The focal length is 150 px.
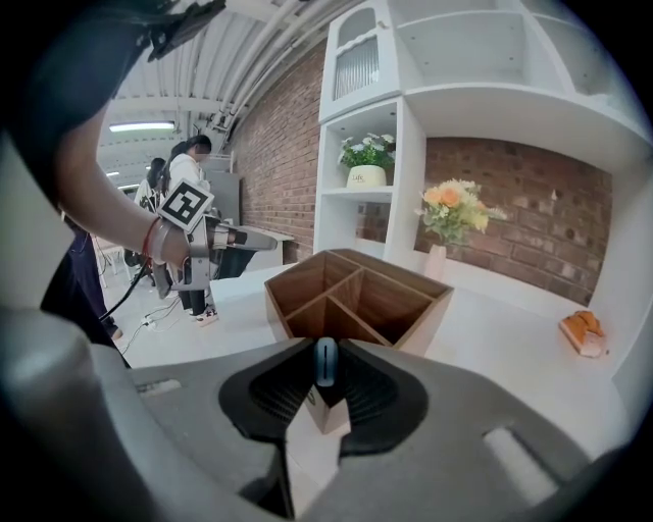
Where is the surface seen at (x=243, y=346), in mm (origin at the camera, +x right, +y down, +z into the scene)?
(-128, 129, 200)

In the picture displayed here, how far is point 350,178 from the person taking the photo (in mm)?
452

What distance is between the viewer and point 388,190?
1.098 ft

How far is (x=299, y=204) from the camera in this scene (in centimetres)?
110.3

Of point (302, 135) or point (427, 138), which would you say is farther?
point (302, 135)

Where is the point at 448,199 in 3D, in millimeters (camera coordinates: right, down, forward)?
(253, -130, 262)

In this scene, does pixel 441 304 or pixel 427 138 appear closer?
pixel 441 304

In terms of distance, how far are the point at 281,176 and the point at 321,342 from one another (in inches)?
56.59

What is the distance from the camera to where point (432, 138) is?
1.429 feet

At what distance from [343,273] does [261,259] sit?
3.145 ft

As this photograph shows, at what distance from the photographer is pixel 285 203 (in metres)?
1.238

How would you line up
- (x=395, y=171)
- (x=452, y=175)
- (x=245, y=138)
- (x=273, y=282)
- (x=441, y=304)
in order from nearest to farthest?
(x=441, y=304), (x=273, y=282), (x=395, y=171), (x=452, y=175), (x=245, y=138)

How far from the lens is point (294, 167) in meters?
1.073

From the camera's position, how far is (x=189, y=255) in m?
0.167

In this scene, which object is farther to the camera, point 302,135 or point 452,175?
point 302,135

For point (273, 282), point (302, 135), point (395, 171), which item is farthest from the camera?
point (302, 135)

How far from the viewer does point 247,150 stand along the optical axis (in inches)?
68.64

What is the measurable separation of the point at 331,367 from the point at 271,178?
1.617 metres

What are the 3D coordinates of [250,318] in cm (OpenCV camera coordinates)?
(-14.2, 10.5, 25.6)

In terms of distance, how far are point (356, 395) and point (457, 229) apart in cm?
38.0

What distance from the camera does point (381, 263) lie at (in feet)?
0.735

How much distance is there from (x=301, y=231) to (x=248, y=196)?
52.17 inches

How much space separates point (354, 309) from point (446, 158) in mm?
646
